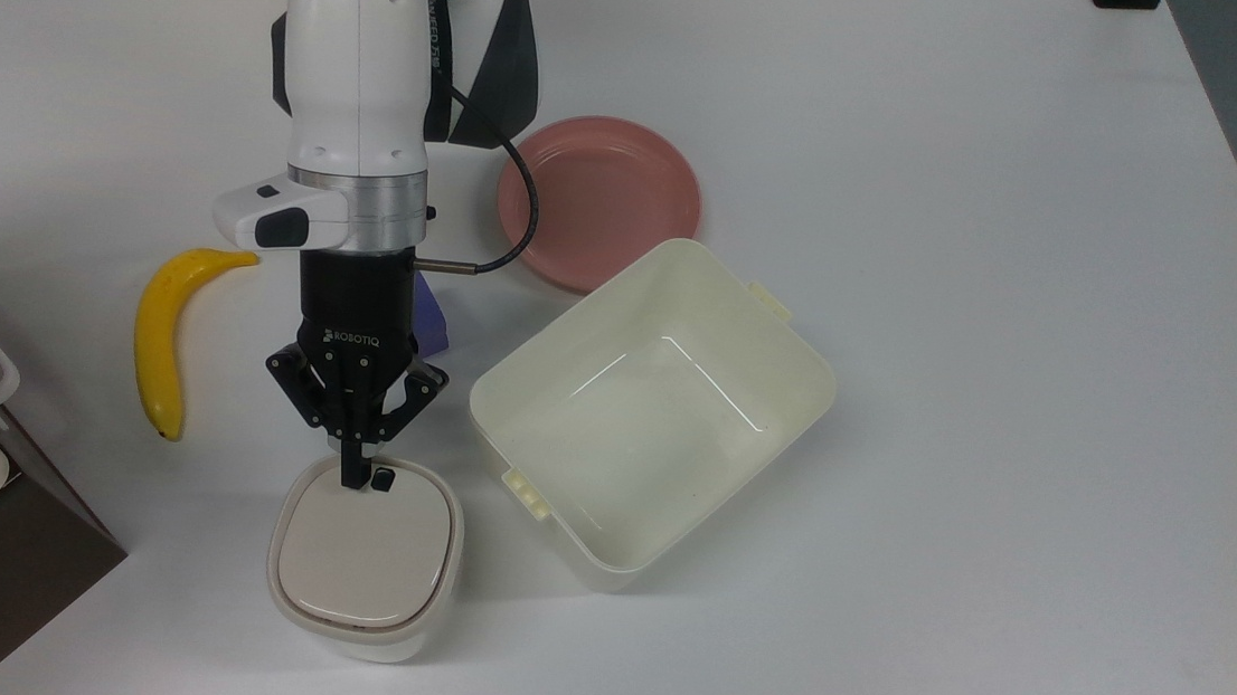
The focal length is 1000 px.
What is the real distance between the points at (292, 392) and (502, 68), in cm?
26.4
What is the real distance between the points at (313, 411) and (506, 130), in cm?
23.9
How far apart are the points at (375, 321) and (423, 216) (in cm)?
7.4
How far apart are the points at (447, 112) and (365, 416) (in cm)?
21.5
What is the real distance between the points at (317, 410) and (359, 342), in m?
0.063
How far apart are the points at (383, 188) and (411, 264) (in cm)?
6.7
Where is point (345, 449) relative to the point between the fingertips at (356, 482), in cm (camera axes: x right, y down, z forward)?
-0.5, -2.5, -2.0
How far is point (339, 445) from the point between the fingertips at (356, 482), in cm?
3.3
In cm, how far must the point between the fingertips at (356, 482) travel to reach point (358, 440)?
4.2
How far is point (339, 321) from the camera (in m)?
0.633
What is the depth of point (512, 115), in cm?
68.8
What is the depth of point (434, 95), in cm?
66.8
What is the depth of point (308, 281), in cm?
63.5
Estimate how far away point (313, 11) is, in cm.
56.7
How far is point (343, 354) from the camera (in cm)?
67.0
